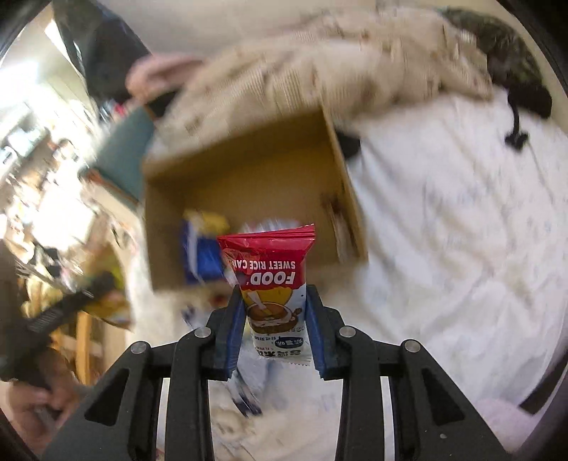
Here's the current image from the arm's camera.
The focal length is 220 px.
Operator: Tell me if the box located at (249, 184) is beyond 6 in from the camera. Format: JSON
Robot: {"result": true}
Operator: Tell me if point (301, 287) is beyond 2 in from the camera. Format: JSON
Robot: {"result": true}
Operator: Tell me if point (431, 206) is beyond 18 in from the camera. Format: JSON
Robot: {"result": false}
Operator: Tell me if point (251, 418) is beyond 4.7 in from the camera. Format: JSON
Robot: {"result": true}
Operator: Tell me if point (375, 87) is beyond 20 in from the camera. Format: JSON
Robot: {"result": false}
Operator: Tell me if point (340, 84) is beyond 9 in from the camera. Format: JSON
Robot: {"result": true}
